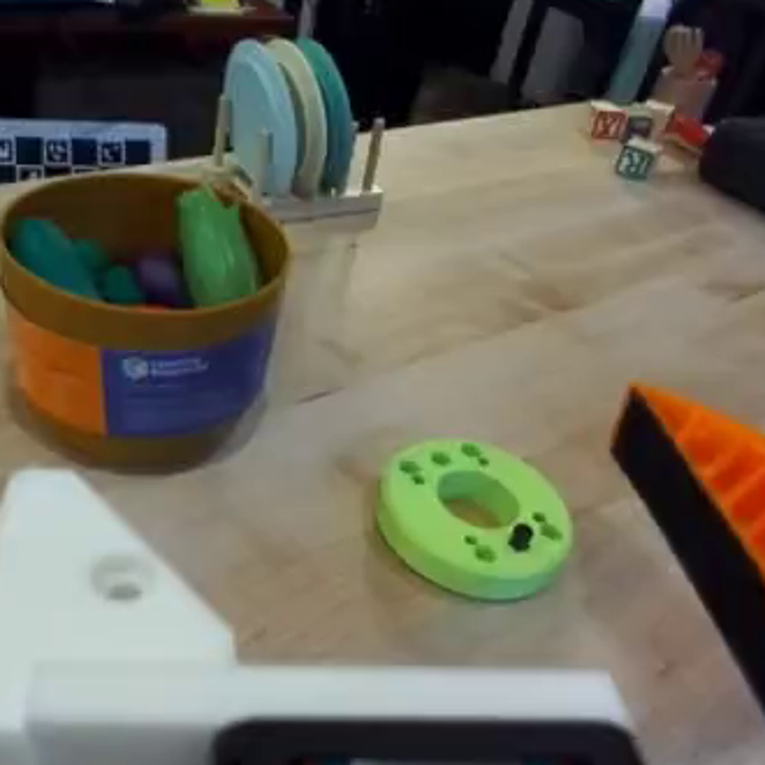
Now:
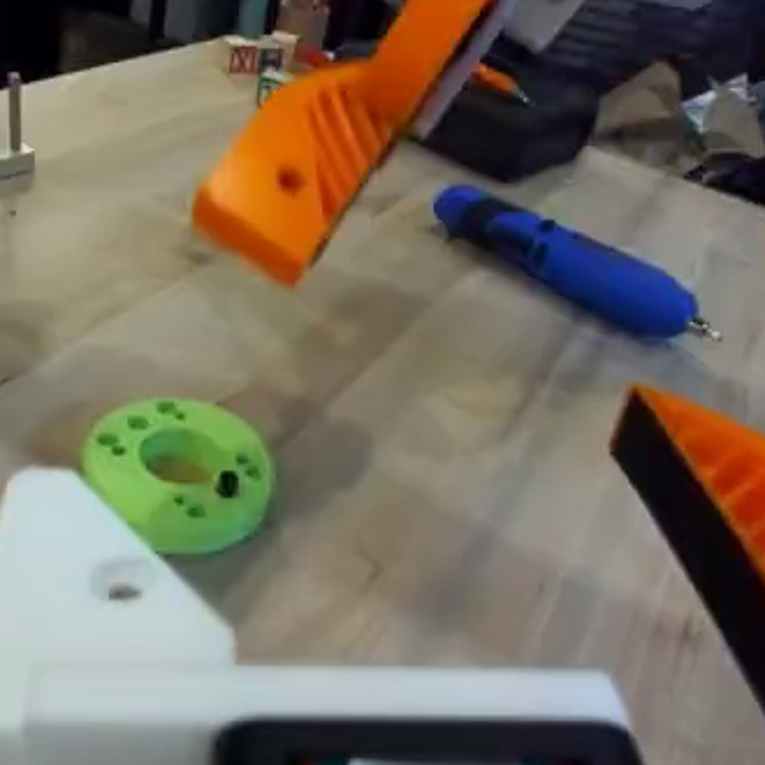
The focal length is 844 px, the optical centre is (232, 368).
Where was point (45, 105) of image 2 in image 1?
[401, 151]
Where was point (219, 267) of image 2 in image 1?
[546, 327]
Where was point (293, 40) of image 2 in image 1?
[667, 110]
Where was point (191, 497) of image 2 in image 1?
[482, 540]
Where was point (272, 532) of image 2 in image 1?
[558, 596]
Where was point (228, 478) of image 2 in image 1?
[522, 531]
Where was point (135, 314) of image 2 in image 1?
[453, 357]
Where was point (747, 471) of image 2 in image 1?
on the gripper
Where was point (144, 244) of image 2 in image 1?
[473, 293]
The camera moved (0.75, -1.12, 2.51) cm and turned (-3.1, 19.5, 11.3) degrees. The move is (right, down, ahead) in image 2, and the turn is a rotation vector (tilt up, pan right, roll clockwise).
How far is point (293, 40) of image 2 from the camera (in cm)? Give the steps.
Same point in image 1: (667, 110)
Lens distortion: small
With the camera's turn undone = (667, 110) rotated by (3.1, -19.5, -11.3) degrees = (297, 39)
Disparity in x = 297 − 293 = 4 px, too small to triangulate
Depth ≈ 96.0 cm
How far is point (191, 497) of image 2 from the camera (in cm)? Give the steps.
Same point in image 1: (482, 540)
Lens distortion: small
With the camera's turn undone = (482, 540) rotated by (3.1, -19.5, -11.3) degrees = (211, 464)
Disparity in y = 464 − 497 = -33 px
Pixels from centre = 464 − 368 = 96 px
Depth = (focal length × move down − pixels from centre × move ahead) ÷ disparity = (844 × (-1.12) − 96 × 2.51) ÷ (-33) = (-945.28 − 240.96) ÷ (-33) = -1186.24 ÷ (-33) = 35.9 cm
